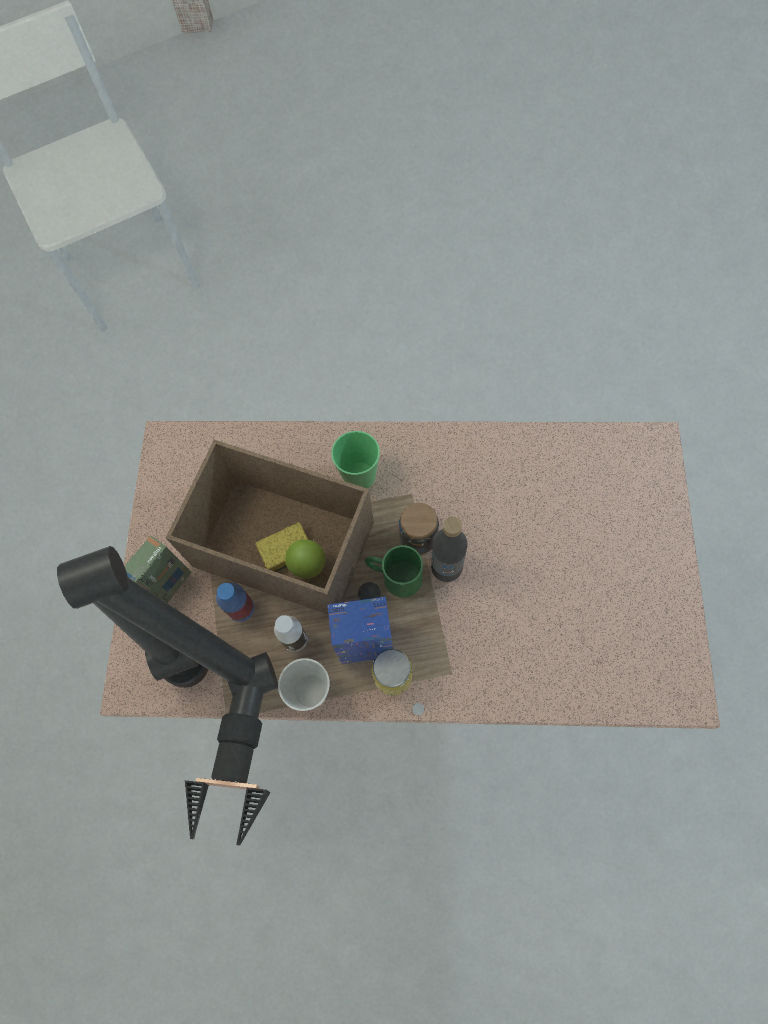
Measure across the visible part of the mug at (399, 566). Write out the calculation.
Actual size ~ 8.7 cm
Edges: (387, 552), (418, 589)
Size in pixels = sqrt((418 - 387)**2 + (589 - 552)**2) = 48 px
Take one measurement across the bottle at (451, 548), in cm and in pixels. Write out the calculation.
Actual size ~ 5.6 cm
Edges: (433, 547), (466, 550)
Size in pixels = sqrt((466 - 433)**2 + (550 - 547)**2) = 33 px
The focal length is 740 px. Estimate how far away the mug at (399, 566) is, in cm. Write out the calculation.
Depth = focal length * actual size / size in pixels = 740 * 8.7 / 48 = 134.1 cm
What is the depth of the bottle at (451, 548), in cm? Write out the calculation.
Depth = focal length * actual size / size in pixels = 740 * 5.6 / 33 = 125.6 cm
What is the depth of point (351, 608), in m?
1.204
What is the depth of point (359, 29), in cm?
329.8
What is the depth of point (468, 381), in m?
2.620
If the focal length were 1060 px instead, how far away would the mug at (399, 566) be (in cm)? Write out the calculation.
Depth = focal length * actual size / size in pixels = 1060 * 8.7 / 48 = 192.1 cm
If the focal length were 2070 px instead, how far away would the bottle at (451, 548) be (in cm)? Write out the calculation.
Depth = focal length * actual size / size in pixels = 2070 * 5.6 / 33 = 351.3 cm
